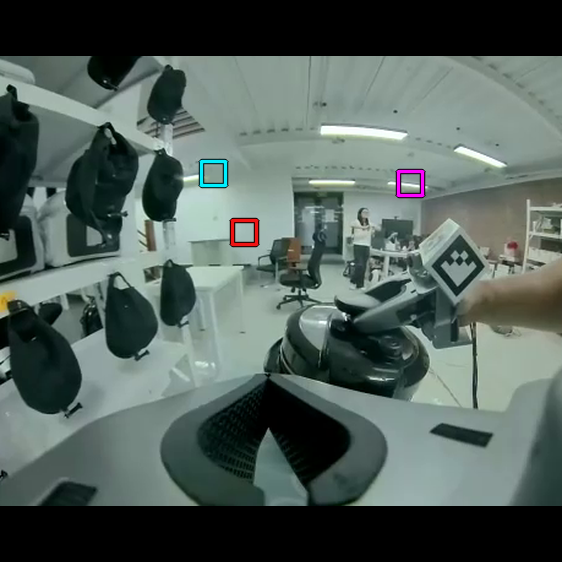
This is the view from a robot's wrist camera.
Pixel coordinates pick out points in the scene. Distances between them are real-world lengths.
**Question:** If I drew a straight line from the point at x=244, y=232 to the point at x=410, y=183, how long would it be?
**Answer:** 15.3 feet

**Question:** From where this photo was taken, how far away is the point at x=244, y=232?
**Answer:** 14.2 feet

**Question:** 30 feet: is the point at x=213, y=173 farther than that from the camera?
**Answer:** no

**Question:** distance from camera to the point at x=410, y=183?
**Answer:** 13.8 feet

